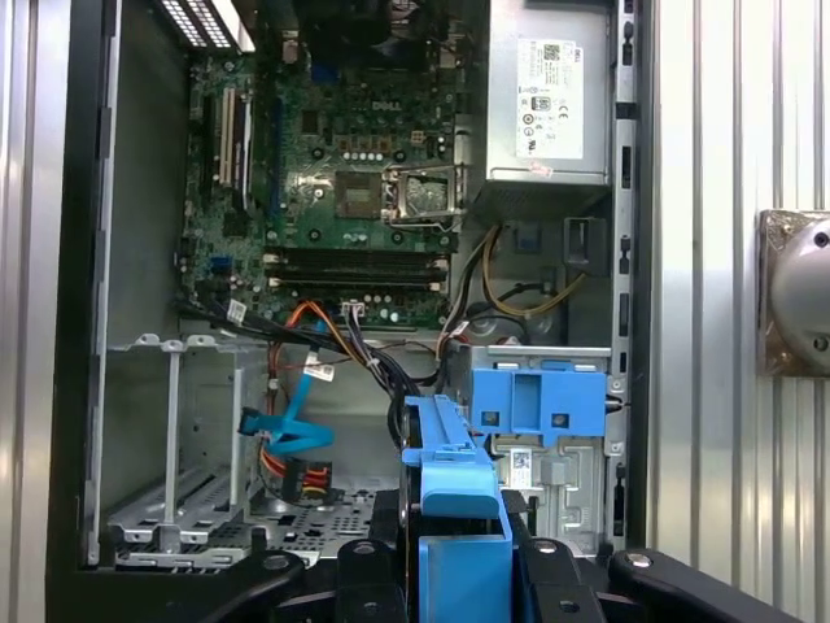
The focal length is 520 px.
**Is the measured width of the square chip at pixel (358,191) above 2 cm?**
yes

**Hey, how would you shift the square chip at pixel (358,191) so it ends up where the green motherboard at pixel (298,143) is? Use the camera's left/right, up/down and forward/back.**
left: 5.5 cm; up: 4.5 cm; forward: 0.2 cm

